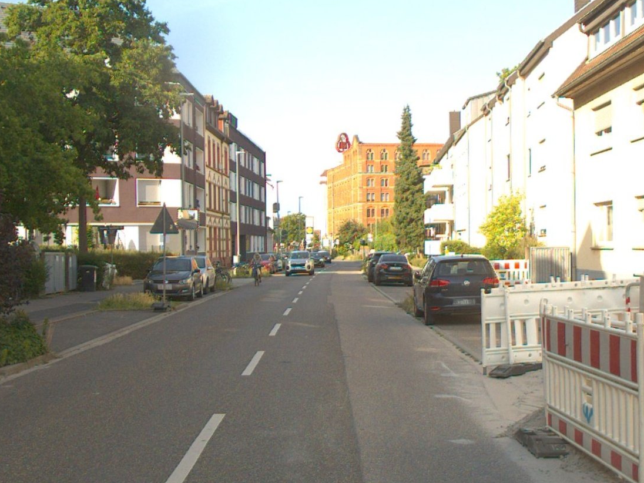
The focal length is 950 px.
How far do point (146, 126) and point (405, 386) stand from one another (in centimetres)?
3560

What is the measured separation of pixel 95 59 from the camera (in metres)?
43.0

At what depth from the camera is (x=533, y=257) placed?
124 ft

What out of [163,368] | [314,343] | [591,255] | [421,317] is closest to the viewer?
[163,368]

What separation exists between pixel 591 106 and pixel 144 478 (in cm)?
2469

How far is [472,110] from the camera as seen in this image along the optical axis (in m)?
66.5

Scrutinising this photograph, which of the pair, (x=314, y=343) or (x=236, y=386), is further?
(x=314, y=343)

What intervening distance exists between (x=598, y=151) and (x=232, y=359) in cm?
1764

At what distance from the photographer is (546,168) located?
40.9 m

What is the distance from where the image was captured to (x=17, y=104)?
36001 mm

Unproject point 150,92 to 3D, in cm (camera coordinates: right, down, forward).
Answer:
(-801, -662, 4460)

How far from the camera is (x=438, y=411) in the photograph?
9.34m

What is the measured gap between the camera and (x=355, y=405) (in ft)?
32.0

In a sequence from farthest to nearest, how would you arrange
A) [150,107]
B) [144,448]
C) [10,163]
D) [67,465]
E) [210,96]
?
[210,96], [150,107], [10,163], [144,448], [67,465]

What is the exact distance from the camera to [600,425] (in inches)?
263

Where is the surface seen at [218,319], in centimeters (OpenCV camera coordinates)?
(-248, 179, 2270)

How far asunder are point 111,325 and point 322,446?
14.2 m

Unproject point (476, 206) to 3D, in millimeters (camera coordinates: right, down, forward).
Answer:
(10347, -2230, 63449)

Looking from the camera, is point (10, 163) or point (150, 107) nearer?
point (10, 163)

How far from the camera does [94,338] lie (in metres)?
18.1

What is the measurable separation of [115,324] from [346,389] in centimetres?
1209

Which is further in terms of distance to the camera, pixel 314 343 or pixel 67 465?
pixel 314 343

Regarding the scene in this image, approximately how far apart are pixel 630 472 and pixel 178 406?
5040mm
